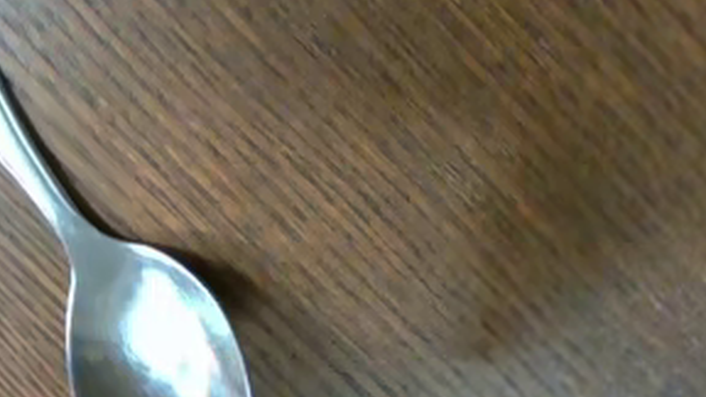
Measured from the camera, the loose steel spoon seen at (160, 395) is 11.5 centimetres away.
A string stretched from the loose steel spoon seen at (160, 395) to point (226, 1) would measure 5.7 centimetres.
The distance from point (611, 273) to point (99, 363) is 7.3 centimetres.
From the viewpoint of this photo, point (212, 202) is 10.9 centimetres away.
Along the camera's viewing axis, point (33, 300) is 11.5 centimetres out.
